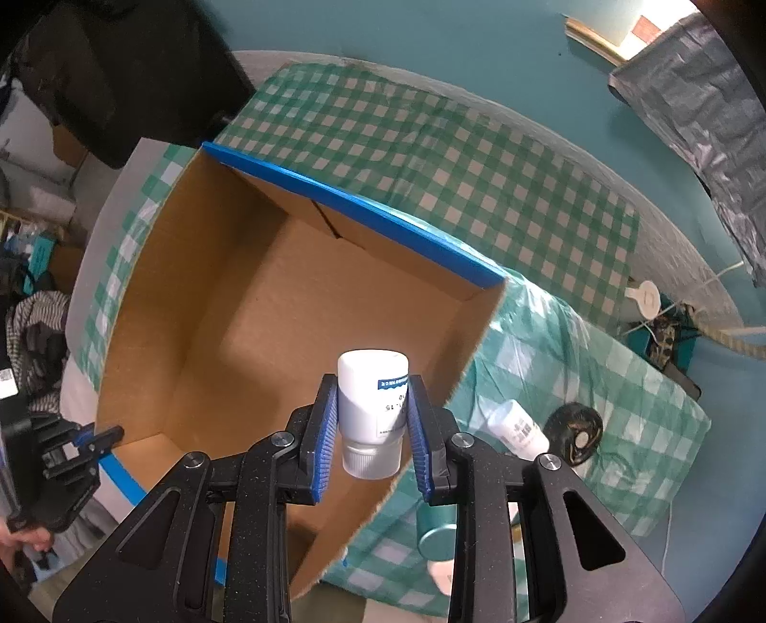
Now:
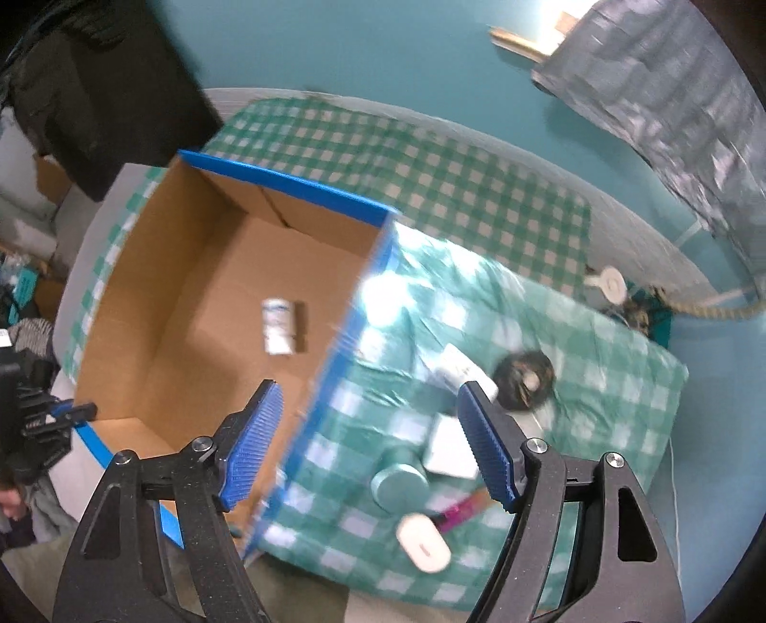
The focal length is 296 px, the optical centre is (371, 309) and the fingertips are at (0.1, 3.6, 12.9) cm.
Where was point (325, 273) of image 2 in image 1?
[384, 298]
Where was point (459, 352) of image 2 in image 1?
[517, 404]
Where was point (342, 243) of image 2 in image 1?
[410, 269]
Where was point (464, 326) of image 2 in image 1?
[526, 374]
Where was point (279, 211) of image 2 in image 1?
[332, 223]
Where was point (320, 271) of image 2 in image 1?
[378, 295]
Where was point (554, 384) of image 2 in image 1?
[600, 440]
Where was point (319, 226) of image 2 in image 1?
[382, 250]
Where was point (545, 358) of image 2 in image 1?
[597, 416]
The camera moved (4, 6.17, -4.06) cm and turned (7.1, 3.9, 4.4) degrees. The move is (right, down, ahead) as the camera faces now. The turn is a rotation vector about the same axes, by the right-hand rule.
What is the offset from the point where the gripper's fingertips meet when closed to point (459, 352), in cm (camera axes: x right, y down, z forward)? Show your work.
Match in image 1: (517, 404)
Lens distortion: too large to triangulate
Depth: about 24.9 cm
Right of the camera: about 7.8 cm
Down from the camera: about 3.8 cm
From the fingertips = (right, down, depth) - fingertips = (7.8, 3.8, 24.9) - (0.1, 3.6, 12.9) = (7.7, 0.2, 12.0) cm
Between the fingers? no
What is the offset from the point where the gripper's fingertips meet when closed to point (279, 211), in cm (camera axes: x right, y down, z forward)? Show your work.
Match in image 1: (332, 223)
Lens distortion: too large to triangulate
Depth: about 26.9 cm
Right of the camera: about -9.0 cm
Down from the camera: about -9.7 cm
From the fingertips = (right, down, depth) - fingertips = (-9.0, -9.7, 26.9) - (0.1, 3.6, 12.9) = (-9.1, -13.3, 14.0) cm
Between the fingers? no
